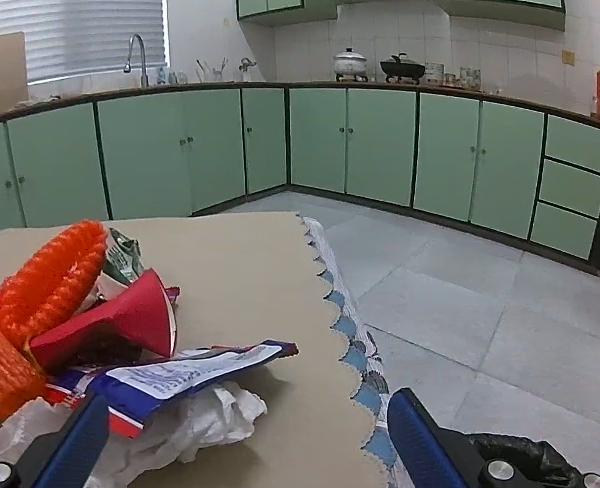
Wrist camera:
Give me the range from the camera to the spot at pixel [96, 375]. 14.4 cm
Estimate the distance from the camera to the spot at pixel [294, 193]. 267.7 cm
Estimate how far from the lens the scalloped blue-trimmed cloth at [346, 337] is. 26.1 cm
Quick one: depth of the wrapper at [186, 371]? 15.2 cm
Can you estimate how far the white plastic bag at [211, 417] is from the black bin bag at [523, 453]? 44.1 cm
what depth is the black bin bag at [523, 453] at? 36.8 cm
